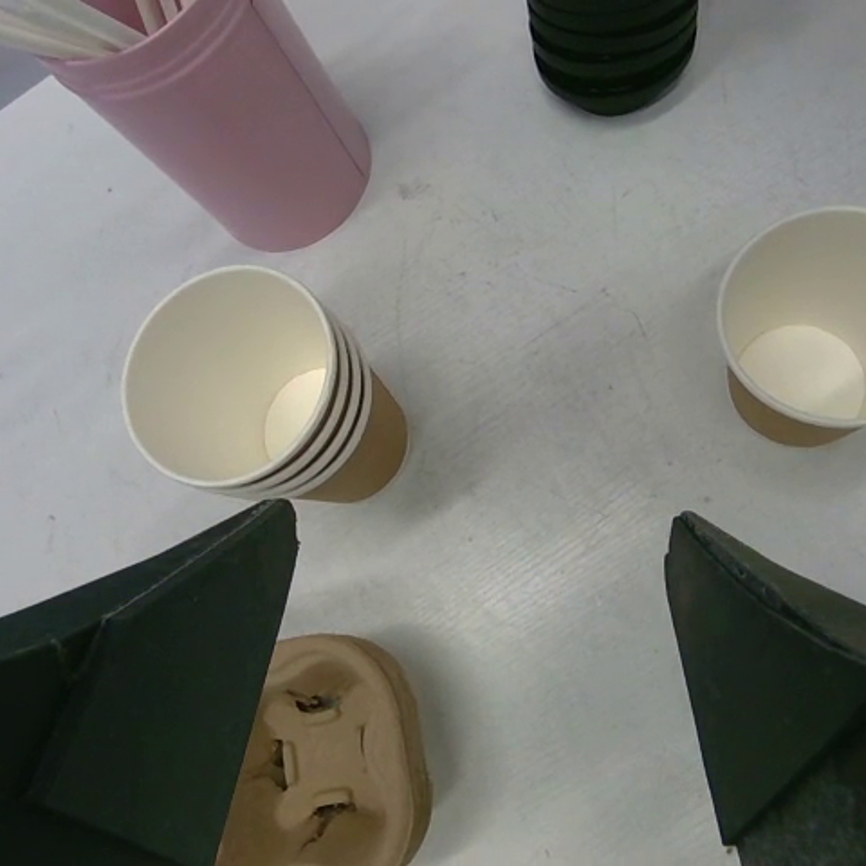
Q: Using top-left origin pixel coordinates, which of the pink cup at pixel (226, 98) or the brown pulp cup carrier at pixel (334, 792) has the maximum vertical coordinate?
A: the brown pulp cup carrier
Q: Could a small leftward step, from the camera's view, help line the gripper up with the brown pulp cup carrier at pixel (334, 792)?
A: yes
